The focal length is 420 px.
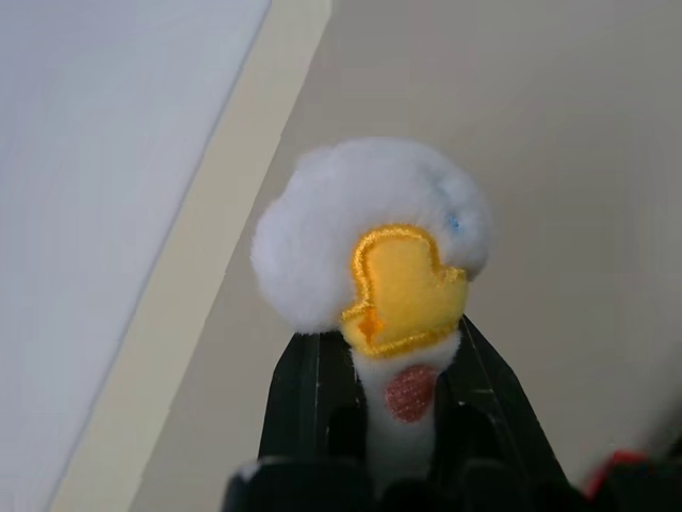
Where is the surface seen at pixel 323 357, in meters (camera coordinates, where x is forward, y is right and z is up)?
(0.065, -0.002, -0.015)

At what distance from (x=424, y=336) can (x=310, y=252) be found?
0.021 metres

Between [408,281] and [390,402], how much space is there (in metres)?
0.019

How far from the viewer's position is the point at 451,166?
2.95 inches

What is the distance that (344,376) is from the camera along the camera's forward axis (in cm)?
6.3

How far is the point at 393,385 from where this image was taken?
0.209ft

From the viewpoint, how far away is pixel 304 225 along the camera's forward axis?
6.6cm

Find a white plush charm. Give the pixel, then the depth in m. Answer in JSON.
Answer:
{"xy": [373, 224], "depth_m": 0.066}

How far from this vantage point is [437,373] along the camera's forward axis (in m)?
0.065

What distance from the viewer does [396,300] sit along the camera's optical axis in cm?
6.3

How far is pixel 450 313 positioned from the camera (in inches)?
2.54

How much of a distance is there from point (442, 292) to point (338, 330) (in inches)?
0.68

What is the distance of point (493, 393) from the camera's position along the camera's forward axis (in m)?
0.063

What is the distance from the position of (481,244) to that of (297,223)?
0.031m

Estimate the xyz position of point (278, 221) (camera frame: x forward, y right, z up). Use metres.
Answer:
(0.068, -0.010, 0.006)
